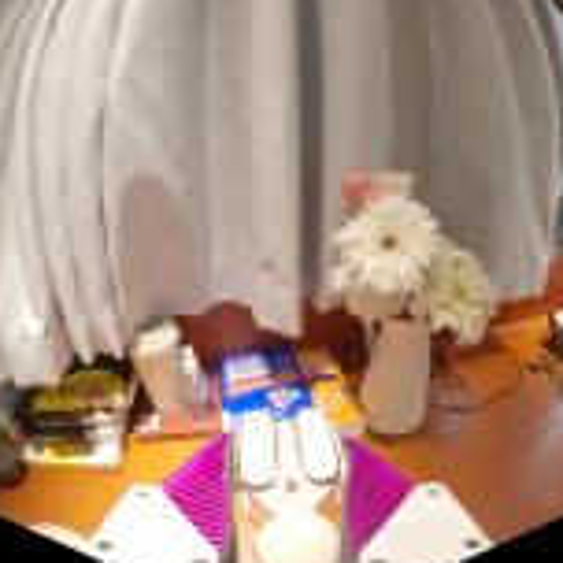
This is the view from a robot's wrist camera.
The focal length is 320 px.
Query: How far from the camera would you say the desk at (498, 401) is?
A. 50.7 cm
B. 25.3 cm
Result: A.
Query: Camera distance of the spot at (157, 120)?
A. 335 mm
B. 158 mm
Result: A.
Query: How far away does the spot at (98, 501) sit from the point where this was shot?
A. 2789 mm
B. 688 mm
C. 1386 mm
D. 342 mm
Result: D.
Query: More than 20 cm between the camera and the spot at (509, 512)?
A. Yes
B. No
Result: A.
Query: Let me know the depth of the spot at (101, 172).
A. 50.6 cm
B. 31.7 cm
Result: B.
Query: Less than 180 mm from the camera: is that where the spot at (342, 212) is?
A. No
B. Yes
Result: A.
